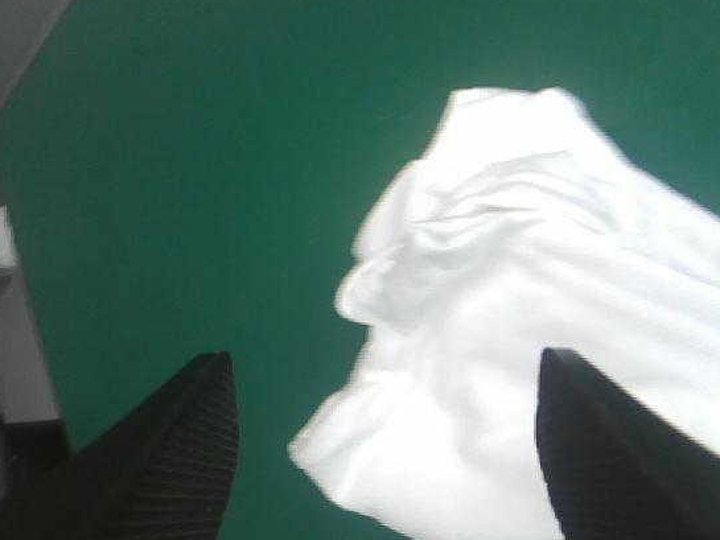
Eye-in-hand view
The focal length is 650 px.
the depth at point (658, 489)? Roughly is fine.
76 mm
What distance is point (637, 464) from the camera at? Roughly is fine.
81 mm
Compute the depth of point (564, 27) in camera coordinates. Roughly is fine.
274 mm
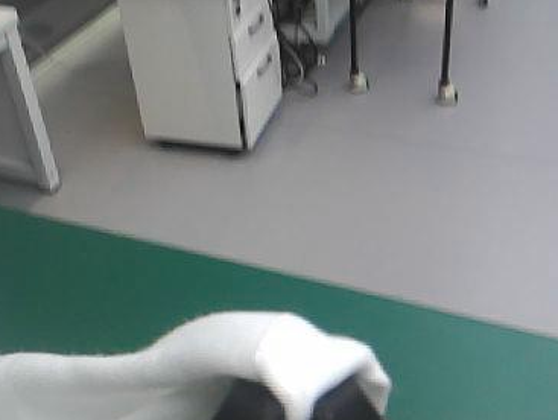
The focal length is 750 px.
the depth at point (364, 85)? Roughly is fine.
2822 mm
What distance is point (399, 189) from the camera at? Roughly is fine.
2297 mm
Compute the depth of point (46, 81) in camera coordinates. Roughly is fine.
3062 mm
